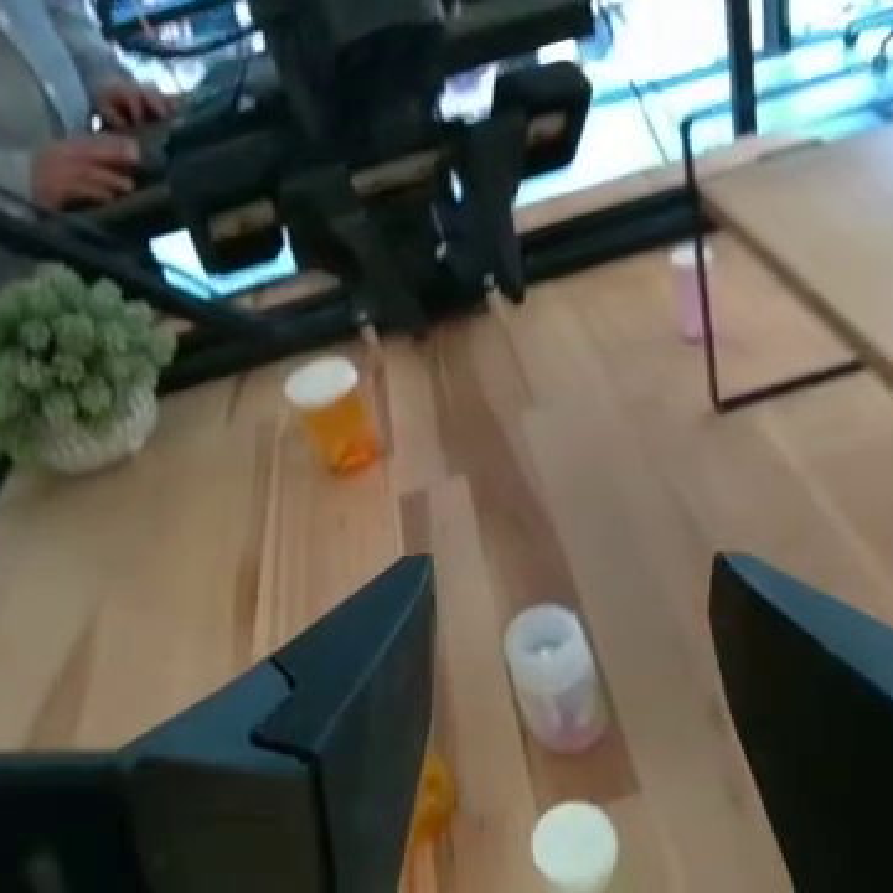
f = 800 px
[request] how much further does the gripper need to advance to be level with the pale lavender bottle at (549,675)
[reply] 164 mm in the pointing direction.
